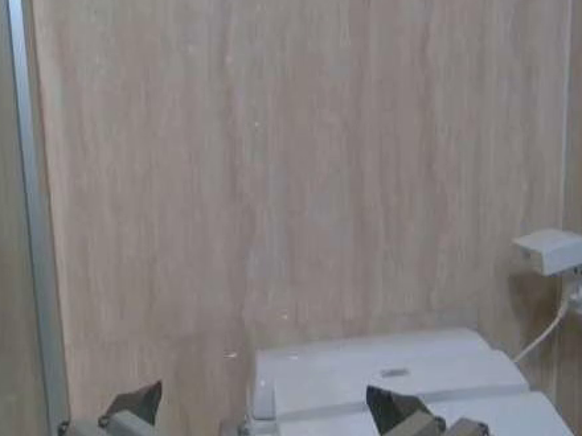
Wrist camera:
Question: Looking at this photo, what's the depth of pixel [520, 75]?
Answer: Pixel [520, 75] sits about 0.919 metres away.

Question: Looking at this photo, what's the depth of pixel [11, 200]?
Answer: Pixel [11, 200] sits about 0.711 metres away.

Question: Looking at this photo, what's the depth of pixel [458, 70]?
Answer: Pixel [458, 70] sits about 0.895 metres away.

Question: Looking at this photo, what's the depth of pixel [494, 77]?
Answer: Pixel [494, 77] sits about 0.909 metres away.

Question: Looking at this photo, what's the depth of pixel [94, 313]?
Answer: Pixel [94, 313] sits about 0.801 metres away.

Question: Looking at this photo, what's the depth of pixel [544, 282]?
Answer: Pixel [544, 282] sits about 0.957 metres away.

